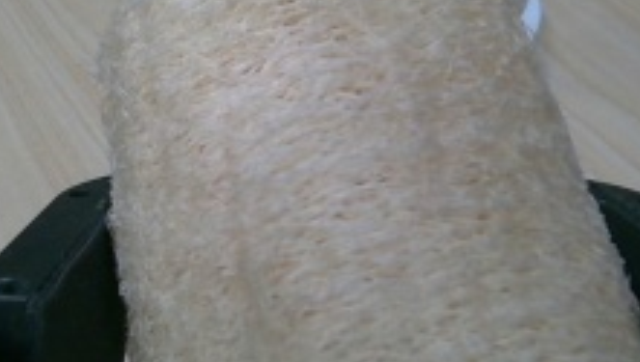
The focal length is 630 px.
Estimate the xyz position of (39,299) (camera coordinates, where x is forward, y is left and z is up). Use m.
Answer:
(0.065, 0.030, -0.012)

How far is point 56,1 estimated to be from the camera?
0.25 m

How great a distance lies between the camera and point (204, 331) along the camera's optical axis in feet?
0.21

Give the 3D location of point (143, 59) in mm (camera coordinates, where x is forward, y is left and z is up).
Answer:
(75, 21, 15)

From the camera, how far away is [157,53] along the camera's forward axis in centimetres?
7.3

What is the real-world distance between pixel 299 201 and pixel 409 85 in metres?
0.02

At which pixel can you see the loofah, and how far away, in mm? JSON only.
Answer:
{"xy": [360, 241], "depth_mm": 61}

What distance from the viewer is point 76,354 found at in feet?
0.24

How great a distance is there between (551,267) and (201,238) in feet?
0.12

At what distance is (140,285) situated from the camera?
7.1 centimetres

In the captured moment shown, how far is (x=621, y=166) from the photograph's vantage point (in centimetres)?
21.7

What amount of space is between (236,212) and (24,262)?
2.7cm

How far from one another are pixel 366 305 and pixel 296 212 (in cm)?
1.1

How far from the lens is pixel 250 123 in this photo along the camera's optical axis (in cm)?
6.6

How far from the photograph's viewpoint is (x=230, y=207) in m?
0.07

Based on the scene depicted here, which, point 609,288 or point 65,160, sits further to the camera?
point 65,160

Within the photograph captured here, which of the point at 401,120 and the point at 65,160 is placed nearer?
the point at 401,120

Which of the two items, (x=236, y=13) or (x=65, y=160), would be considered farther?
(x=65, y=160)
